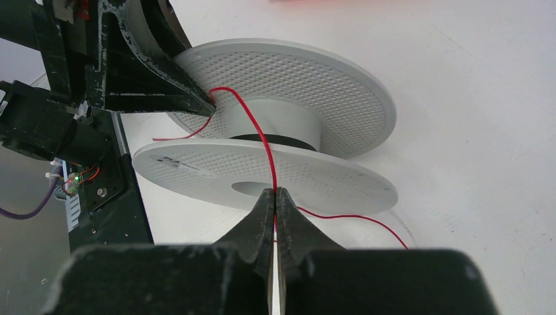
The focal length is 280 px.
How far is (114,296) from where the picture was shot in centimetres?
2.9

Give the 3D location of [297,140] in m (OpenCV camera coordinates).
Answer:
(0.014, -0.011, 0.194)

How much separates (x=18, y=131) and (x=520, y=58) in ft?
1.941

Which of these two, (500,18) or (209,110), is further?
(500,18)

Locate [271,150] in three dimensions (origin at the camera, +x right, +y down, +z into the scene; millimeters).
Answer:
(-2, -3, 147)

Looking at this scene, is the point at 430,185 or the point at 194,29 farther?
the point at 194,29

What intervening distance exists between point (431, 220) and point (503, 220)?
0.060m

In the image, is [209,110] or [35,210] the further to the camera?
[35,210]

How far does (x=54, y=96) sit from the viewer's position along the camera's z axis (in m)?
0.171

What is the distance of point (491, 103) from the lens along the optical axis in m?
0.292

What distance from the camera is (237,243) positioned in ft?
0.251

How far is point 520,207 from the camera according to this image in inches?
9.86

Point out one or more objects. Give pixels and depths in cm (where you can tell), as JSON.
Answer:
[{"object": "spool", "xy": [295, 79], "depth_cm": 17.6}, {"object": "wire", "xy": [265, 142]}]

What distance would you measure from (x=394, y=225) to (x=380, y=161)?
0.226 feet

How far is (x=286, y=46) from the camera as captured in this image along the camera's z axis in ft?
0.515

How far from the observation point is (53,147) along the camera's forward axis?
1.225 ft

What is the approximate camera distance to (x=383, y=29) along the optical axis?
1.212ft

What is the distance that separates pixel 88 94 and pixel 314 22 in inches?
13.08
